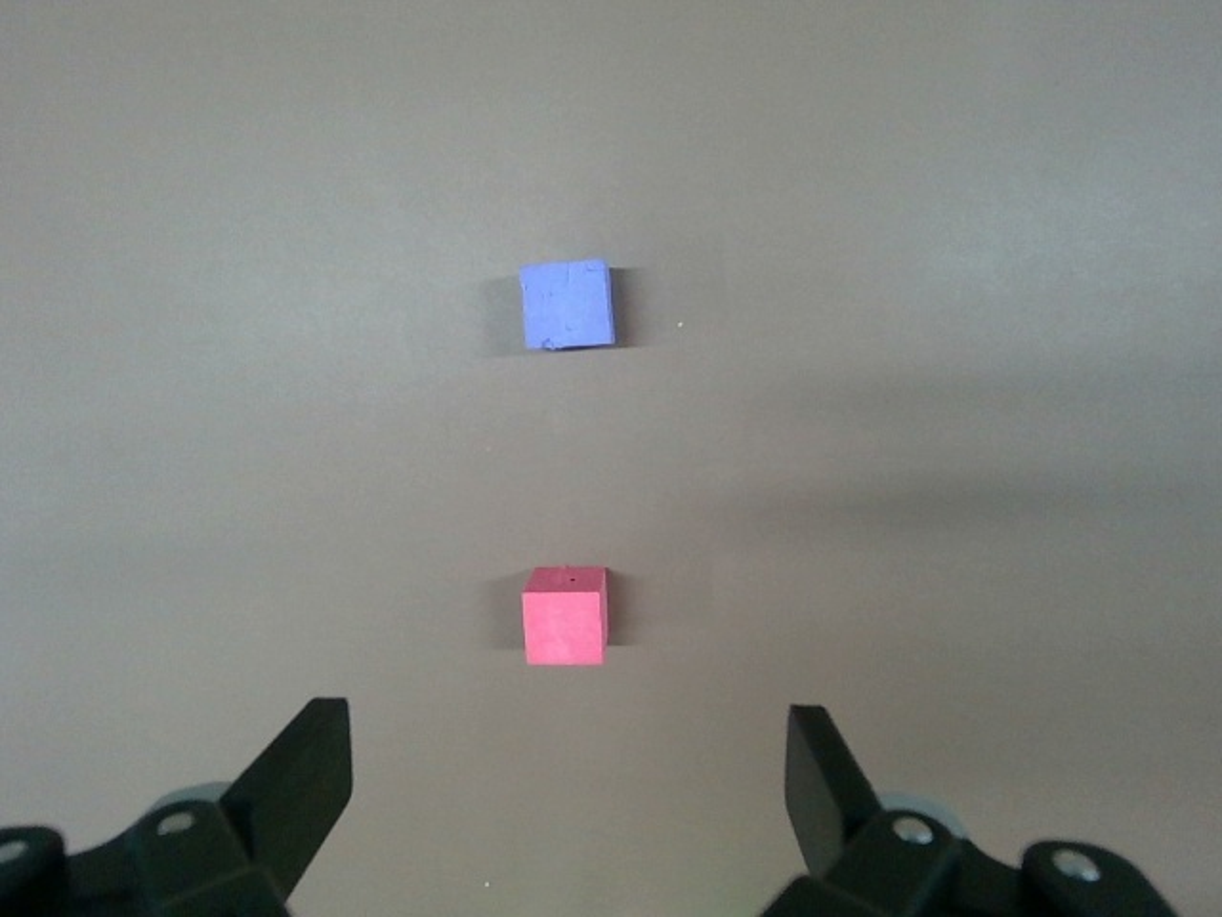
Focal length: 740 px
For my lab report, what is the width of the pinkish-red cube at 562,597, in cm? Digits only.
Answer:
6.3
check: width of the purple-blue cube at 566,295 < 10cm? Write 1 for yes and 0 for no.
Answer:
1
Straight-line distance, the pinkish-red cube at 562,597 to the purple-blue cube at 566,295, in cm? Digits only.
Answer:
22.4
